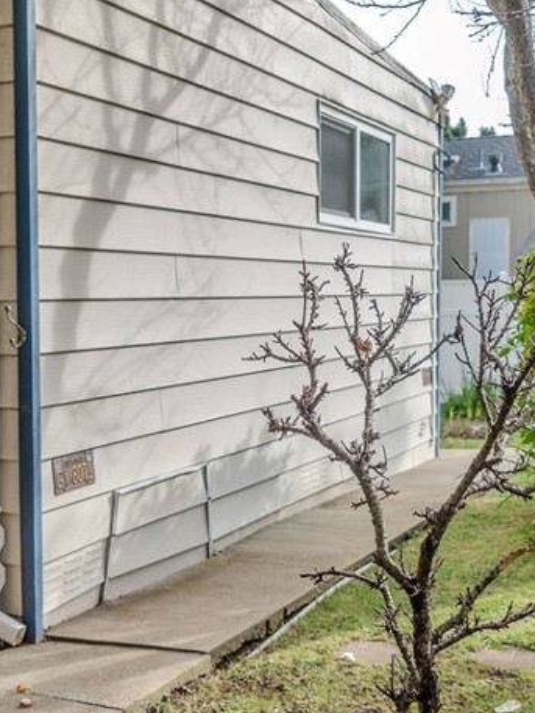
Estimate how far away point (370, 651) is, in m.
4.099
